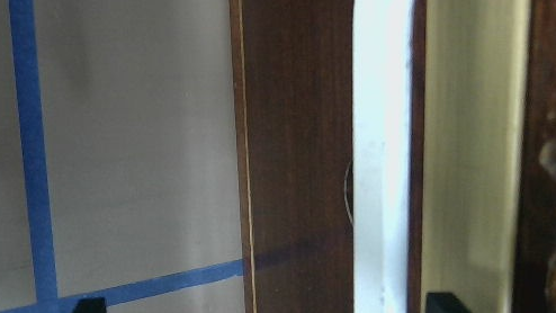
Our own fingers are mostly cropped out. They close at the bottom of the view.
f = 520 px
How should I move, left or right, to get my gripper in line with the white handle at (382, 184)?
The answer is right.
